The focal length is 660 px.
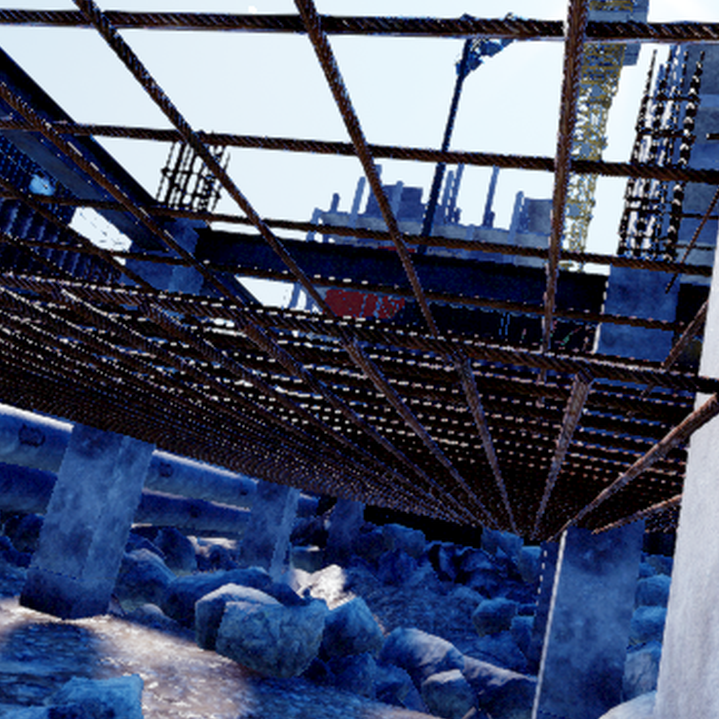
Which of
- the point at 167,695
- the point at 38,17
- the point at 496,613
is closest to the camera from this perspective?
the point at 38,17

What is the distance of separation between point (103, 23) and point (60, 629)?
19.6 ft

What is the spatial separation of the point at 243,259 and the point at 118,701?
16.0ft

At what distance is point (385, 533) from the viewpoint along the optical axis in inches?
633

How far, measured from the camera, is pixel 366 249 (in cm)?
683

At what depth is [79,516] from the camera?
6.58 metres

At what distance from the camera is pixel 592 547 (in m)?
5.36

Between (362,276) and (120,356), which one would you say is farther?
(362,276)

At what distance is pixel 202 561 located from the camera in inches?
622

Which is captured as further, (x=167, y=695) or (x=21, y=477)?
(x=21, y=477)

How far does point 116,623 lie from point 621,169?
22.2 ft

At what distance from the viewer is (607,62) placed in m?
55.4

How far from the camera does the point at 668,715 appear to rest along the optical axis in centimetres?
113

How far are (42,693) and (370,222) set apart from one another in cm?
6613

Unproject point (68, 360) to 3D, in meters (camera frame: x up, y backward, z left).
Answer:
(-0.01, -2.53, 1.10)

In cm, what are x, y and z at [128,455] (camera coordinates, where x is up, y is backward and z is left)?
(-102, -685, 240)

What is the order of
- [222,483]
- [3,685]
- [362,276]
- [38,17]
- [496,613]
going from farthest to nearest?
1. [222,483]
2. [496,613]
3. [362,276]
4. [3,685]
5. [38,17]

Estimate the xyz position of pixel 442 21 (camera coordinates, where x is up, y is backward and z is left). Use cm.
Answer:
(59, -120, -15)

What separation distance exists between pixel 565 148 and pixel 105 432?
20.7 feet

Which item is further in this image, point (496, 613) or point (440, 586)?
point (440, 586)

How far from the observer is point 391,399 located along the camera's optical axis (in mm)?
1727

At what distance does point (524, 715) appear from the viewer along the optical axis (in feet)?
23.1

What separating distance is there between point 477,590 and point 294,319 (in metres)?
14.7
